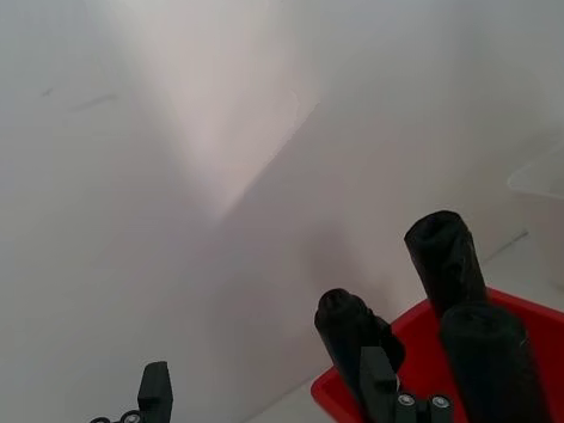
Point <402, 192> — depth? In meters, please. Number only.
0.522
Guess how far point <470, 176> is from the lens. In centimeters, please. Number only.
55.4
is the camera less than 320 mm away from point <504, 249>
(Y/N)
N.
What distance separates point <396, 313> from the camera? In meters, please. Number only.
0.534
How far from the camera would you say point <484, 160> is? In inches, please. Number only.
22.0
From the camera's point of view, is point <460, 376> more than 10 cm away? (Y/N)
Y.
